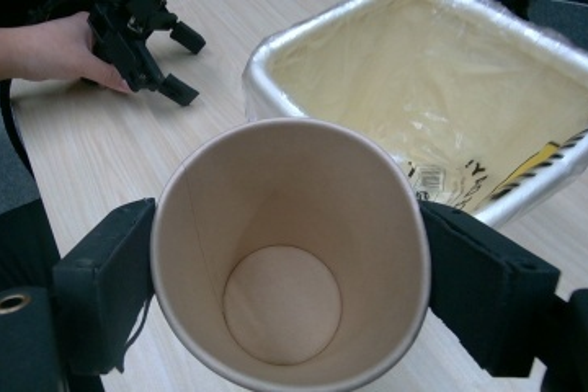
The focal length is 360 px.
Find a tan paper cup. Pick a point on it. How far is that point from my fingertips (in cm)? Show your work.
Where the fingertips would meet: pixel (279, 216), depth ≈ 11.2 cm
Tan paper cup: pixel (291, 255), depth ≈ 16.3 cm
Ahead = object depth - fingertip depth = 16.3 - 11.2 = 5.1 cm
Right of the fingertips ≈ 1.0 cm
Down from the fingertips ≈ 2.1 cm
Straight-line distance = √(ahead² + right² + down²) = √(5.1² + 1.0² + 2.1²) = 5.6 cm
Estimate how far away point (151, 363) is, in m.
0.257
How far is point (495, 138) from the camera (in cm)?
25.9
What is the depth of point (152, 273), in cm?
8.4
